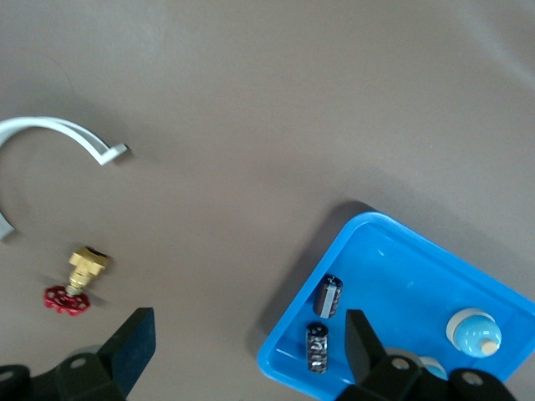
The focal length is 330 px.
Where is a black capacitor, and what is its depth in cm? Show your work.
Location: (316, 332)
Endpoints: (317, 322), (317, 373)
Size in pixels = 373 - 322 = 51 px
Physical size ≈ 6.6 cm
Distance = focal length * physical size / size in pixels = 330 * 6.6 / 51 = 42.7 cm
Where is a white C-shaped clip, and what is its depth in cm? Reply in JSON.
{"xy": [97, 148], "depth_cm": 34.6}
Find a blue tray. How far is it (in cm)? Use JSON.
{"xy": [407, 283], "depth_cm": 43.1}
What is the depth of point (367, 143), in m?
0.378
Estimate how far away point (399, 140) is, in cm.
37.9
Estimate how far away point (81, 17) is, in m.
0.328
